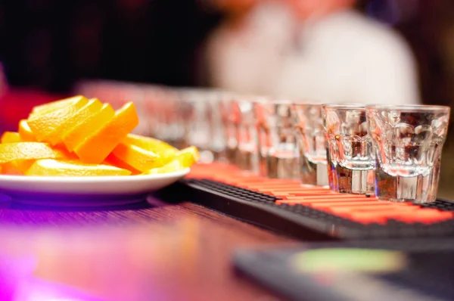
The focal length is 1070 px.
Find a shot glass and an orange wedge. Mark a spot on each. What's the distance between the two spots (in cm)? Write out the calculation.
Shot glass: pixel (408, 150), depth ≈ 67.7 cm
Orange wedge: pixel (73, 169), depth ≈ 71.6 cm
Difference in the image plane ≈ 21.8 cm
Depth difference = 71.6 - 67.7 = 3.9 cm
Distance = sqrt(difference in the image plane^2 + depth difference^2) = sqrt(21.8^2 + 3.9^2) = 22.1 cm
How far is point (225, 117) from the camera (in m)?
0.945
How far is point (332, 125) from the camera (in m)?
0.723
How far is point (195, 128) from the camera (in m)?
1.061
